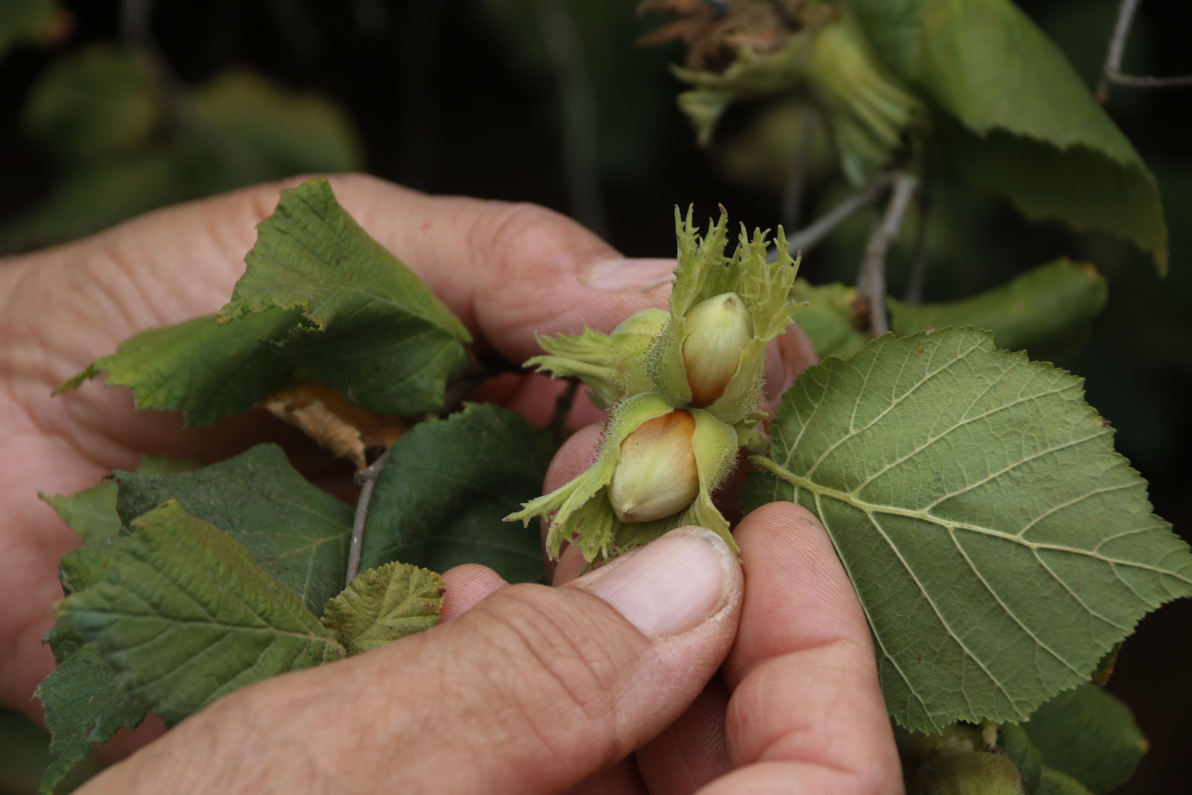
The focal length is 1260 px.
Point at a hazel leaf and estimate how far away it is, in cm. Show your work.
Location: (192, 615)
Endpoints: (71, 596), (342, 656)
Size in the image = √((342 - 71)² + (656 - 596)²) = 278 px
Actual size ≈ 3.1 cm
Depth = focal length × actual size / size in the image = 1260 × 3.1 / 278 = 14.1 cm
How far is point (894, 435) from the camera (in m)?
0.160
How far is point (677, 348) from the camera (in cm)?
15.2
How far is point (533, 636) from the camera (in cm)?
14.3
